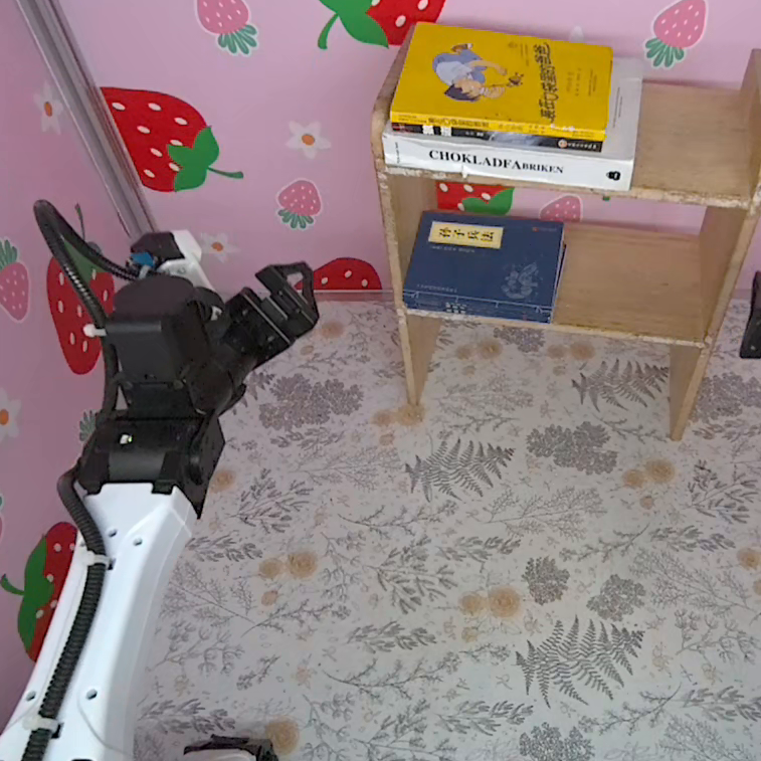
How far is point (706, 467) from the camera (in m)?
1.030
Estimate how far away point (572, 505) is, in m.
0.995
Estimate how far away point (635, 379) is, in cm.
114.1
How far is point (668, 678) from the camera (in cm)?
85.0
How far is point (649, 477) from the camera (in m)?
1.022
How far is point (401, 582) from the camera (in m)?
0.923
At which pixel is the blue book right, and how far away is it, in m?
(500, 267), 0.913 m
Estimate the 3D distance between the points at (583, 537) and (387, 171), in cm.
52.5
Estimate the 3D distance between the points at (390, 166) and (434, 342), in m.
0.445
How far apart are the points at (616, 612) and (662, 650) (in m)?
0.068
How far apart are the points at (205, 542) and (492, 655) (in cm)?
40.2
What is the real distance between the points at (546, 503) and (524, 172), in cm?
46.3
